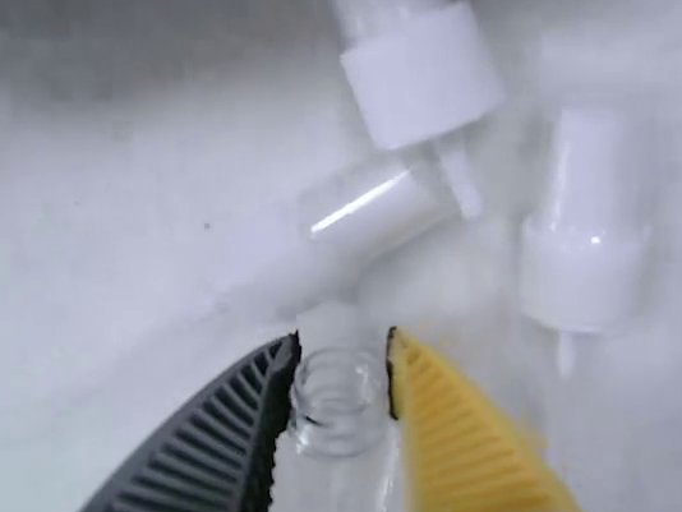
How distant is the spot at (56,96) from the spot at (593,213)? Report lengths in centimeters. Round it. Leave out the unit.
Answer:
11
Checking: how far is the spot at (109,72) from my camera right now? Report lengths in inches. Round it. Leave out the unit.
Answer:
5
